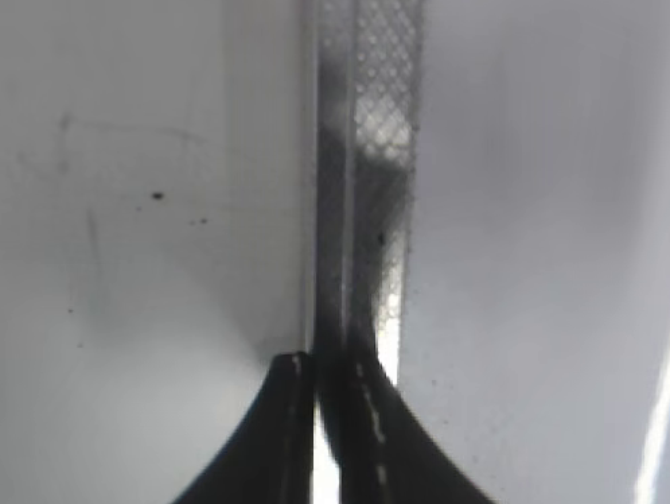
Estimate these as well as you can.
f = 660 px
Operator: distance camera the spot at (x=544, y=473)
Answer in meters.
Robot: 0.131
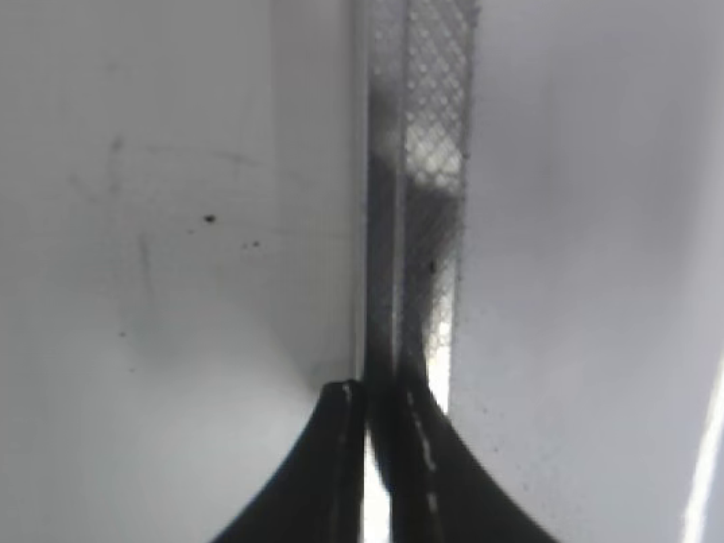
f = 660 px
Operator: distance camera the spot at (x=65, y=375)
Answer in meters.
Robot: 0.113
